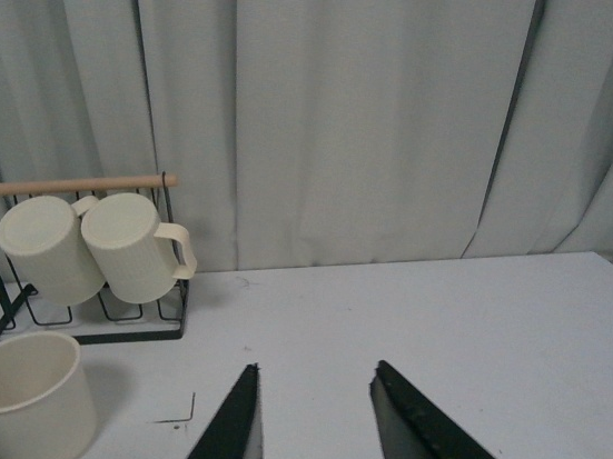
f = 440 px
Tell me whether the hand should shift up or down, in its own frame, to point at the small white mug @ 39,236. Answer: down
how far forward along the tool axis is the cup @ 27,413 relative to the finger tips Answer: 14.6 cm
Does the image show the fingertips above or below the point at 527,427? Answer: above
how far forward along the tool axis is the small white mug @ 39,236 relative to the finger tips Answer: 29.2 cm
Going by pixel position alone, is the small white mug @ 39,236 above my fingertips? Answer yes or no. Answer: yes
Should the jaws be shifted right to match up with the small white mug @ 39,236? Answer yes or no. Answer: no
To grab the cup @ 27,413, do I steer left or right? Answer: left
